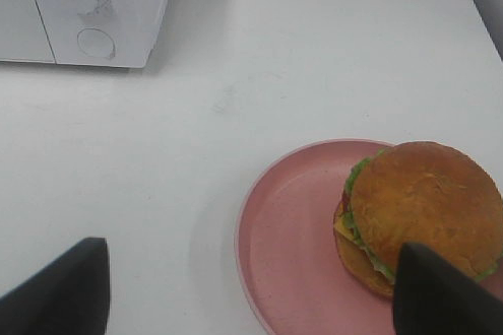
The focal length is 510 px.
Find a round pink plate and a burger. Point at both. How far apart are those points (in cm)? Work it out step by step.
Round pink plate: pixel (288, 263), depth: about 38.8 cm
Burger: pixel (429, 204), depth: about 31.4 cm
Gap across the image: about 9.8 cm
Depth gap = 38.8 - 31.4 = 7.4 cm
Distance = sqrt(gap across the image^2 + depth gap^2) = sqrt(9.8^2 + 7.4^2) = 12.3 cm
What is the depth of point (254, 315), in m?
0.369
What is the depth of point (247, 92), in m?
0.525
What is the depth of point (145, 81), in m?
0.534
